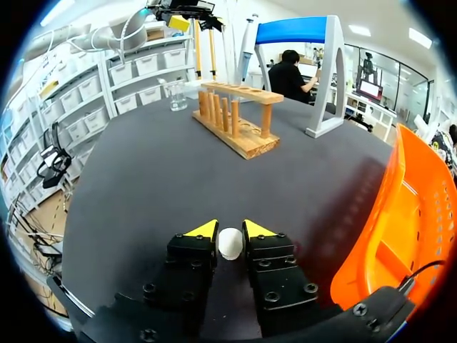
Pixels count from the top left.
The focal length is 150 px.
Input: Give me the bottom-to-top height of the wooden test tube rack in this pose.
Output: 0.084 meters.
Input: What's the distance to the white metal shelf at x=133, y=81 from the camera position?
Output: 1.278 meters.
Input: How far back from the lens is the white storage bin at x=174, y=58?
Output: 1.403 meters.
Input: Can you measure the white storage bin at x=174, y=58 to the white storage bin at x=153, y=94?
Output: 0.522 meters.
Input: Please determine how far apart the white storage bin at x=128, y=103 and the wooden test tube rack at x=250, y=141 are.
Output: 1.859 meters.
